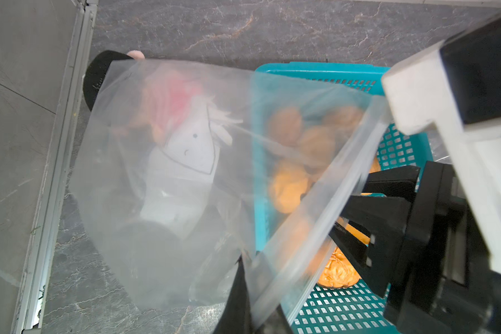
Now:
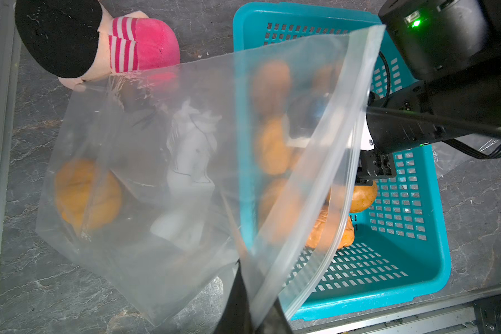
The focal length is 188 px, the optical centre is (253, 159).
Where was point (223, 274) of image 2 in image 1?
hidden
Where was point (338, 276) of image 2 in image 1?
[352, 316]
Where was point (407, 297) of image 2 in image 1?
out of view
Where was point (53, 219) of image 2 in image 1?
[94, 246]
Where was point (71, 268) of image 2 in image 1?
[105, 292]
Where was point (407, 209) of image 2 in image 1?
moved
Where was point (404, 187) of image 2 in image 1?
hidden
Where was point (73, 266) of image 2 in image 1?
[106, 291]
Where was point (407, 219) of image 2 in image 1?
hidden
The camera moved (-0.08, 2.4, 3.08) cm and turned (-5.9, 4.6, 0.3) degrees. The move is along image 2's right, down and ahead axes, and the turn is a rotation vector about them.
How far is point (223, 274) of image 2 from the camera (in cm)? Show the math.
Match in image 1: hidden, so can't triangulate
Estimated depth: about 28.7 cm
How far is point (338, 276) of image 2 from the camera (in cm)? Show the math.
Match in image 1: (352, 316)
Lens distortion: small, but non-square pixels can throw off triangulation
Estimated depth: about 24.6 cm
